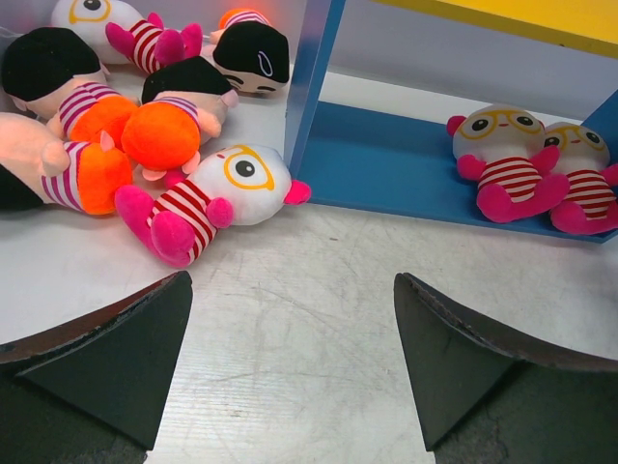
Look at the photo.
Quick one: depth of the spot at pixel <278, 301>, in cm? Tell me briefly.

Measured from the camera, the spot at pixel <278, 301> is 42.5 centimeters away.

Tell me the distance from the viewpoint to the spot at pixel <404, 181>. In cm, please. Tell me briefly.

The z-distance from the camera to the spot at pixel <404, 181> is 55.0 centimeters.

How far back from the lens is the spot at pixel <299, 202>, in cm? Tell me briefly.

The spot at pixel <299, 202> is at a depth of 43.5 centimeters.

How far away does the spot at pixel <308, 217> sit from the point where this was shot, in cm? Tell me briefly.

The distance from the camera to the spot at pixel <308, 217> is 49.5 centimeters.

Find the depth of the spot at pixel <126, 440>. In cm, please. Tell me briefly.

Relative to the camera, the spot at pixel <126, 440> sits at a depth of 9.6 centimeters.

